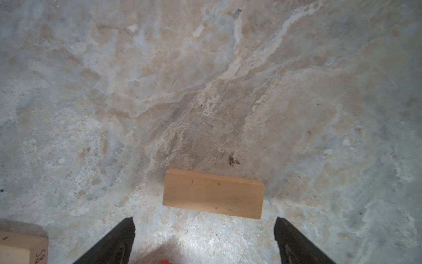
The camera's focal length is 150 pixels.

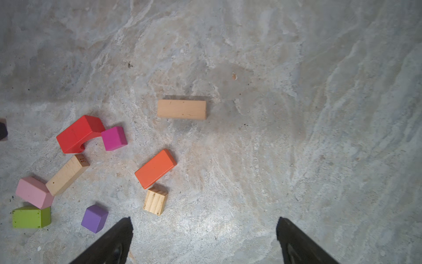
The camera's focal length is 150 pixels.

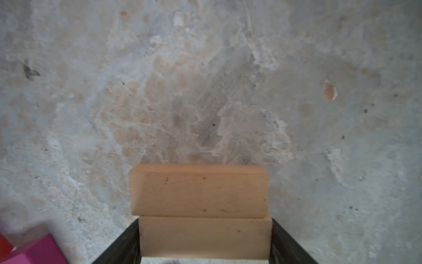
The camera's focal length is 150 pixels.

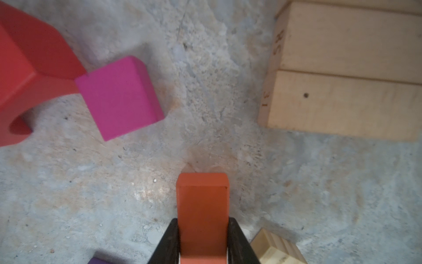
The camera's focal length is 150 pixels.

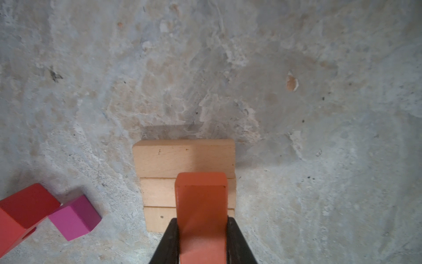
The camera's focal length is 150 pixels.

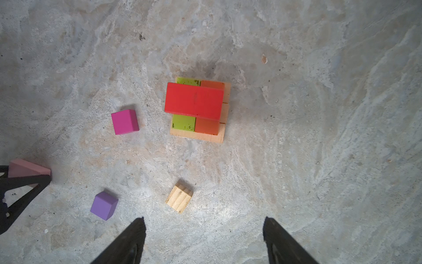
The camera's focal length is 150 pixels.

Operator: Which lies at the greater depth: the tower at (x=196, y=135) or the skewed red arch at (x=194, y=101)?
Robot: the tower
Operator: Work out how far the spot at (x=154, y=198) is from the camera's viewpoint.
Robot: about 9.2 inches
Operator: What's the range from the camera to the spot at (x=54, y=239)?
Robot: about 10.4 inches
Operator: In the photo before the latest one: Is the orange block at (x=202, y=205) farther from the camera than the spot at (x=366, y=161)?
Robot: no
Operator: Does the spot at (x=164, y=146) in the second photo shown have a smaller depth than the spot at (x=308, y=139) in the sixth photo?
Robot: no
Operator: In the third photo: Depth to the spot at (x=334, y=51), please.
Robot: about 3.2 inches
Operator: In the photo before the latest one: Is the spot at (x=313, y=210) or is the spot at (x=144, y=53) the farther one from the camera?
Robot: the spot at (x=313, y=210)
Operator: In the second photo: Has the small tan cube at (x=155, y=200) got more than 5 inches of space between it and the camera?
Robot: yes
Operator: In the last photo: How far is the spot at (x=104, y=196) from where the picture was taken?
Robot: about 9.2 inches
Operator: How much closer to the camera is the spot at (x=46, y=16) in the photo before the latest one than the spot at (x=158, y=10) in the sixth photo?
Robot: 4.1 inches
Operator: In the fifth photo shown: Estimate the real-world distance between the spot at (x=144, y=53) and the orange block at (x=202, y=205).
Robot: about 4.1 inches
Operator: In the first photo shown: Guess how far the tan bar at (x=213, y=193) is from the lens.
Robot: about 4.4 inches
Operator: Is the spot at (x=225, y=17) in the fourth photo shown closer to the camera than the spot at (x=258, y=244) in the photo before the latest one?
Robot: yes
